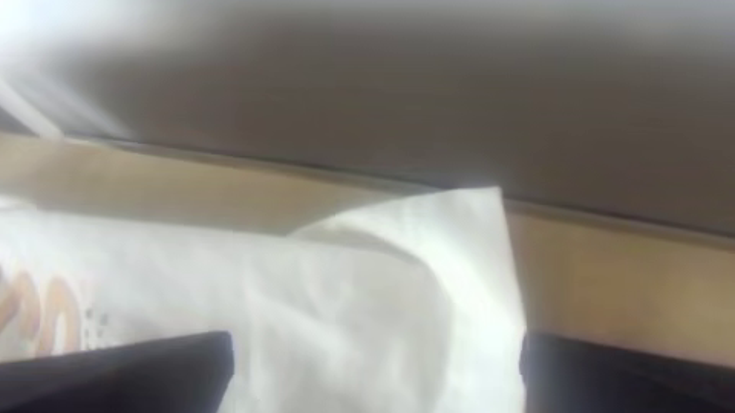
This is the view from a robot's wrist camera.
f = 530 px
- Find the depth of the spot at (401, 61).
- Its depth is about 402 mm.
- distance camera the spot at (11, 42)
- The camera is 708 mm from the spot at (11, 42).
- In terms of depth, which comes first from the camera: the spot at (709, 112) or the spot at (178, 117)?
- The spot at (709, 112) is nearer.
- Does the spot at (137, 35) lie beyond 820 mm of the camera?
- no
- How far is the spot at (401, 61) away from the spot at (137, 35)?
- My estimate is 317 mm.
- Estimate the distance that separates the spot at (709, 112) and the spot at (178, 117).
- I get 646 mm.
